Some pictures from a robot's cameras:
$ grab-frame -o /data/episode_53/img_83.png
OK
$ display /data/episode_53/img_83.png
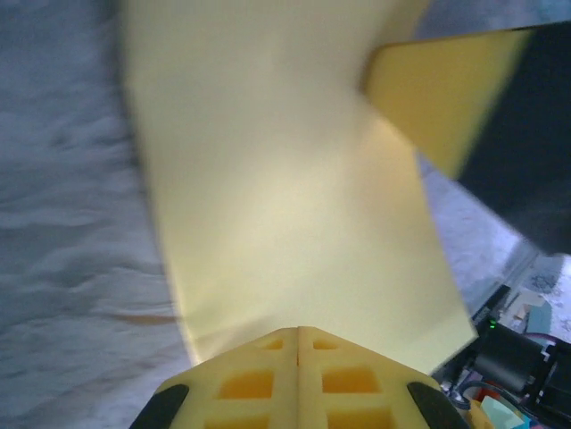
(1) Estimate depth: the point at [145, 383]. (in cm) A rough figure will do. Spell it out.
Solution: nine centimetres
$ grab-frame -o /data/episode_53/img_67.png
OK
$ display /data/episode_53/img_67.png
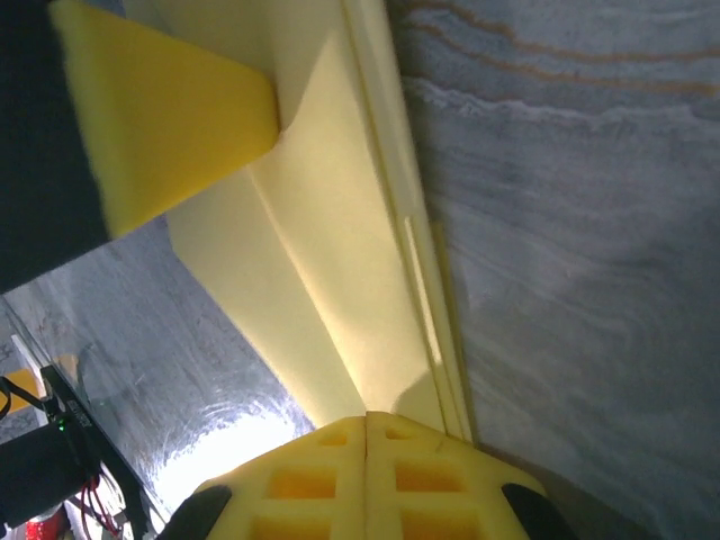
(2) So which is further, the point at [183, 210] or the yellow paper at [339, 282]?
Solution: the point at [183, 210]
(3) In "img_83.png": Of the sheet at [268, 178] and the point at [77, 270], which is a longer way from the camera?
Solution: the sheet at [268, 178]
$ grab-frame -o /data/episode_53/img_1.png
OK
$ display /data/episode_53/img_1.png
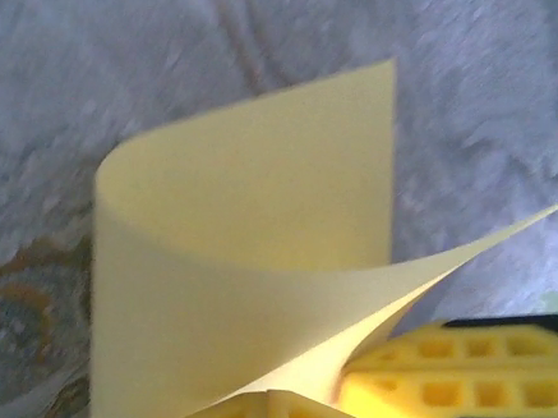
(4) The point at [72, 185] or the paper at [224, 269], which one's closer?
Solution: the point at [72, 185]
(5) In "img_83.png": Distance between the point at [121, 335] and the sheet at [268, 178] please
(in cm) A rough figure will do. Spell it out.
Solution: five centimetres
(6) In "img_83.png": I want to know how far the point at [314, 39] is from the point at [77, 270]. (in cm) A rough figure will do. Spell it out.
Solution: seven centimetres
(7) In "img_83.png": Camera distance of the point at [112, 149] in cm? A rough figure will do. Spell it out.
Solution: six centimetres
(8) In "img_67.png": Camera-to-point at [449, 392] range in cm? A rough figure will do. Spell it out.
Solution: eight centimetres
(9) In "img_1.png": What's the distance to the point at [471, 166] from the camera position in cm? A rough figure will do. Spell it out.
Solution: eighteen centimetres
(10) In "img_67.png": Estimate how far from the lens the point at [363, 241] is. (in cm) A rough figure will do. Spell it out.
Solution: eight centimetres
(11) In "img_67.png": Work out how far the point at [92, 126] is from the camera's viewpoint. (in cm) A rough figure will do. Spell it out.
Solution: seven centimetres
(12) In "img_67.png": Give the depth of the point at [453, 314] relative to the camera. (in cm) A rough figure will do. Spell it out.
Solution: eight centimetres
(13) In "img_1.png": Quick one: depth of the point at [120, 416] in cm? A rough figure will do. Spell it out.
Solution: nine centimetres
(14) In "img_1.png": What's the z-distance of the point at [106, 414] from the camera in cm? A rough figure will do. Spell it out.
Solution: nine centimetres
